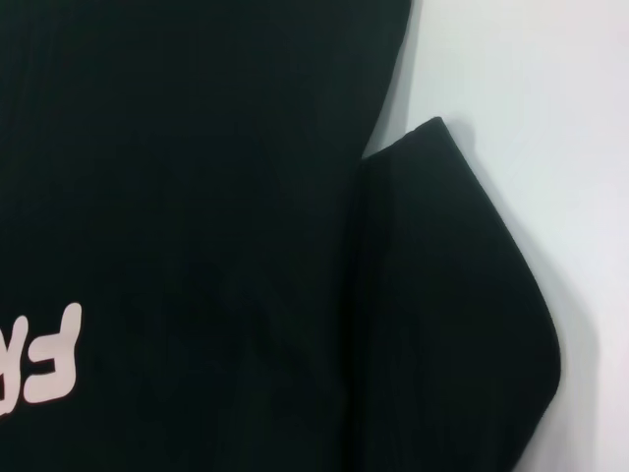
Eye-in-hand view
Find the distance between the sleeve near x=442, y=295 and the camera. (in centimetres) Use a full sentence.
In this image, the depth of the sleeve near x=442, y=295 is roughly 21.5 cm.

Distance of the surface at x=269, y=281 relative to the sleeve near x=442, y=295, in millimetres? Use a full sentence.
A straight line from the sleeve near x=442, y=295 to the surface at x=269, y=281 would be 77 mm long.

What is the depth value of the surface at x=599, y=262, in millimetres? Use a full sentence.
The camera is separated from the surface at x=599, y=262 by 199 mm.

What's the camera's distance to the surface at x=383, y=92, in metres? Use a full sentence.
The range from the camera to the surface at x=383, y=92 is 0.264 m.

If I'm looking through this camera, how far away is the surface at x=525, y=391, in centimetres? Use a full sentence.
In camera coordinates, the surface at x=525, y=391 has a depth of 19.4 cm.

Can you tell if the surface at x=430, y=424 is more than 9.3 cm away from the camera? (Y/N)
Y

